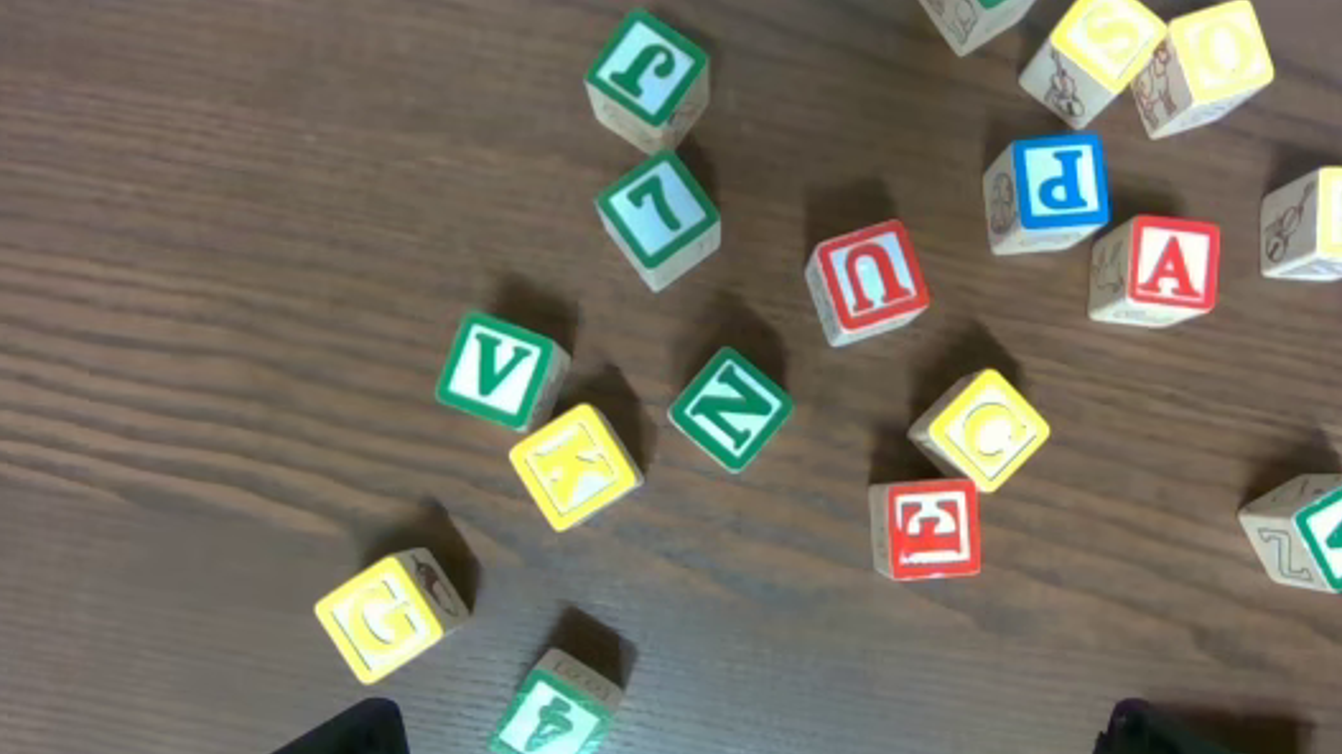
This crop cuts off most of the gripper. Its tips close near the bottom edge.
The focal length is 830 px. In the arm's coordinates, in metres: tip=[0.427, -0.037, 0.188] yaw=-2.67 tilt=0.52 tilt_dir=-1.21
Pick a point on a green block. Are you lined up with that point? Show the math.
Green block: pixel (732, 408)
Spot straight below the gripper: (708, 586)
Error right in the image ~ 0.006 m
Error up in the image ~ 0.059 m
Image right, in the arm's axes = (cos(yaw), sin(yaw)) = (cos(-2.67), sin(-2.67)) = (-0.891, -0.454)
Image up, in the arm's axes = (-sin(yaw), cos(yaw)) = (0.454, -0.891)
Move = error right * image right + error up * image up = 0.006 * (-0.891, -0.454) + 0.059 * (0.454, -0.891) = (0.021, -0.055) m
Target = tip + move = (0.427, -0.037) + (0.021, -0.055) = (0.448, -0.092) m
Length of the move = sqrt(0.021**2 + (-0.055)**2) = 0.059 m
Lined up (within 0.02 m)? 0.059 >= 0.02, so no
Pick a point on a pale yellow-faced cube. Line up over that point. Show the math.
Pale yellow-faced cube: pixel (981, 431)
Spot straight below the gripper: (708, 586)
Error right in the image ~ 0.086 m
Error up in the image ~ 0.053 m
Image right, in the arm's axes = (cos(yaw), sin(yaw)) = (cos(-2.67), sin(-2.67)) = (-0.891, -0.454)
Image up, in the arm's axes = (-sin(yaw), cos(yaw)) = (0.454, -0.891)
Move = error right * image right + error up * image up = 0.086 * (-0.891, -0.454) + 0.053 * (0.454, -0.891) = (-0.053, -0.086) m
Target = tip + move = (0.427, -0.037) + (-0.053, -0.086) = (0.374, -0.123) m
Length of the move = sqrt((-0.053)**2 + (-0.086)**2) = 0.101 m
Lined up to begin with (within 0.02 m)? 0.101 >= 0.02, so no
